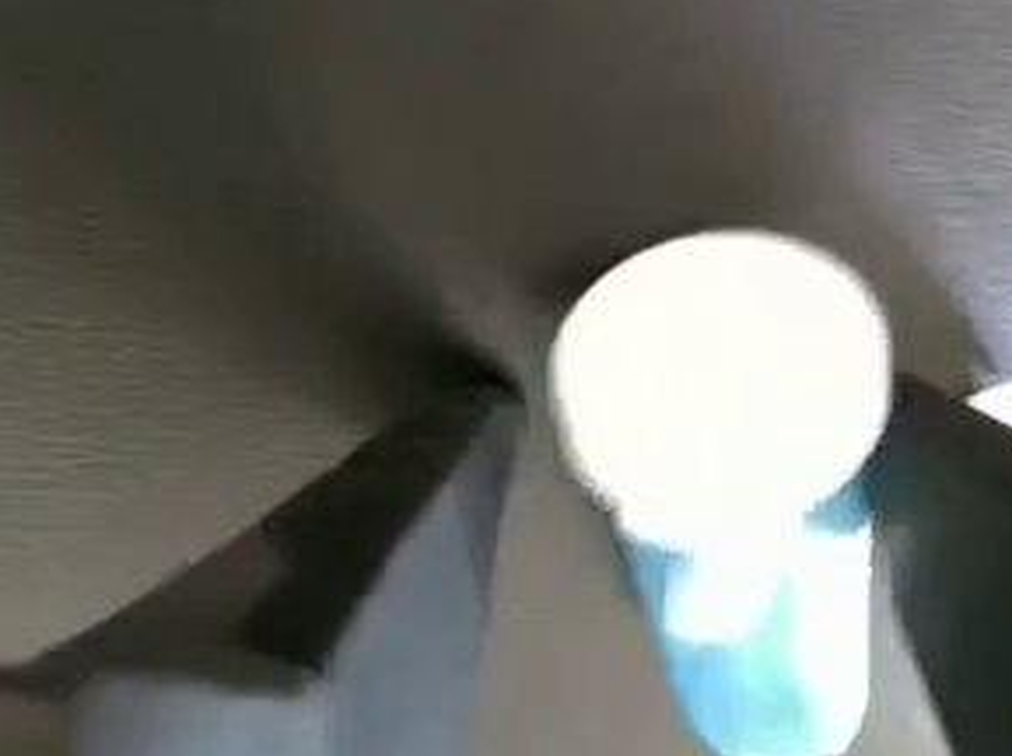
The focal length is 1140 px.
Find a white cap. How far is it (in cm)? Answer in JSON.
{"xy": [719, 344], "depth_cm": 8.8}
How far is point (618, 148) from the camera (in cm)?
8.3
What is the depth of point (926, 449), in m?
0.087
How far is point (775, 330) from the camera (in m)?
0.089
